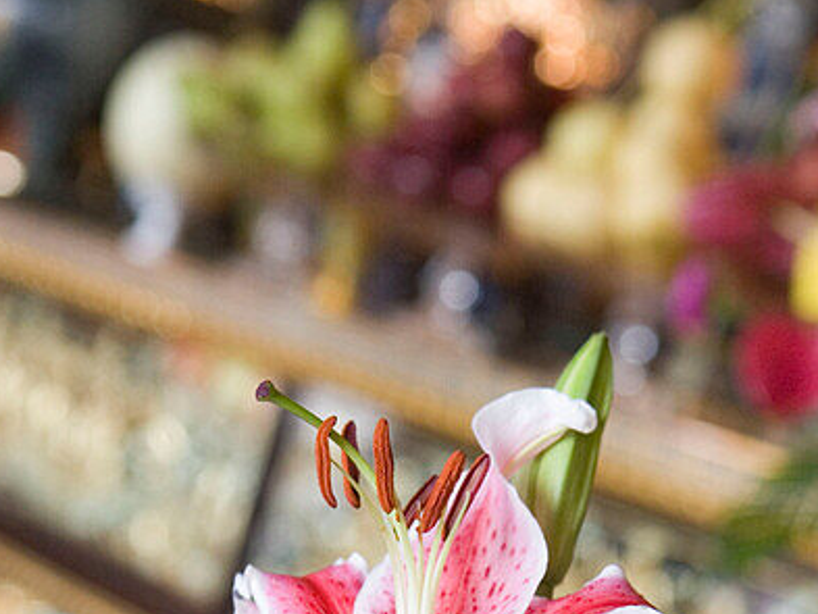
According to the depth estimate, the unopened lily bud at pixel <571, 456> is 73.6 cm from the camera.
